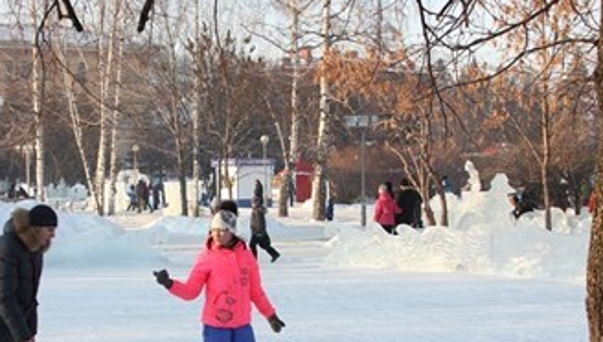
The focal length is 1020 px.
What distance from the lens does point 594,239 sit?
3.00m

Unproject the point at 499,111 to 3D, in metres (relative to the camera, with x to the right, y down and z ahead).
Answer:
(4.53, -1.36, 24.09)

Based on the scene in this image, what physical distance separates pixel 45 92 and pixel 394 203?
1861 cm

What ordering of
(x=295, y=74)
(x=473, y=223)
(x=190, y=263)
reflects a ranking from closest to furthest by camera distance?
(x=190, y=263) → (x=473, y=223) → (x=295, y=74)

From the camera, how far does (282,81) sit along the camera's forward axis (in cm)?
3311

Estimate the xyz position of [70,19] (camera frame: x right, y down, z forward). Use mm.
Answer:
(-700, -461, 3081)

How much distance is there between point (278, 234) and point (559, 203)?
12.0 meters

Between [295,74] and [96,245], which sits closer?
[96,245]

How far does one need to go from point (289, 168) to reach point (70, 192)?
88.4ft

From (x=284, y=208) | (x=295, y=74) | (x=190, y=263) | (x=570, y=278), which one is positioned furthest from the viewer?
(x=284, y=208)

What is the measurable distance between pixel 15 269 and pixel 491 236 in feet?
42.8

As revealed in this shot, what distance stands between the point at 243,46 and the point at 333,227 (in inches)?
225

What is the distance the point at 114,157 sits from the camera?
38158 mm

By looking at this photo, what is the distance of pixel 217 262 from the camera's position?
629 centimetres

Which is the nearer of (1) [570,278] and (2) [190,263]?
(1) [570,278]

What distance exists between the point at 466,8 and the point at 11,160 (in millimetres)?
61533

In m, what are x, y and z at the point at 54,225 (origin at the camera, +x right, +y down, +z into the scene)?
(-1.44, 0.31, 5.86)

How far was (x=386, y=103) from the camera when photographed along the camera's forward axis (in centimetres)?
2482

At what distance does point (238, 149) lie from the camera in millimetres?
48293

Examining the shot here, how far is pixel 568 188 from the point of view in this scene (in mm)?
34156

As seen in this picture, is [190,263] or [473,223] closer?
[190,263]

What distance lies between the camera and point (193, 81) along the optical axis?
1268 inches

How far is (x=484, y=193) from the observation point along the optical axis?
2528 centimetres
